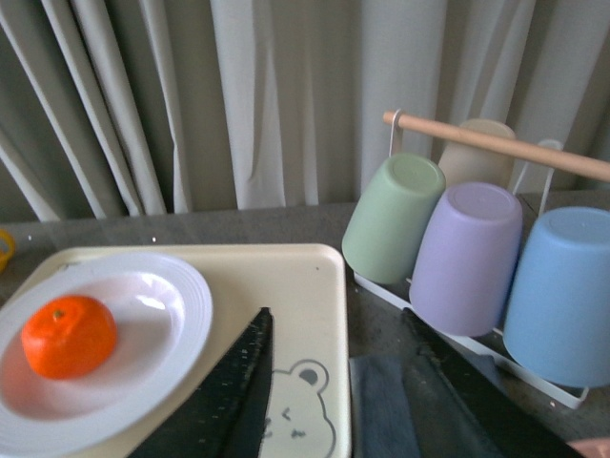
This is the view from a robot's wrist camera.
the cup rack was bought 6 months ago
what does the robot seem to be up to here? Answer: it seems to be handling things on a table, maybe the cups on the rack or the round item on the plate.
How far away from the viewer does point (447, 232) sit, in cm? Number only. Answer: 26.4
Please report the distance between the lens and point (499, 104). (Unit: cm) Number only. Answer: 44.9
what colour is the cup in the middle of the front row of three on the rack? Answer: it's a light purple.
Estimate depth: the grey cloth at pixel (381, 405). (Unit: cm) Number only. Answer: 29.6
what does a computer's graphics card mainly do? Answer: it handles drawing the images that get shown on the screen.
Okay, point (22, 179) versus point (510, 62): which one's closer to the camera? Answer: point (510, 62)
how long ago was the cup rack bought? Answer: 6 months ago
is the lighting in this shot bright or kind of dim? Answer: it's fairly dim and soft, with no harsh glare.
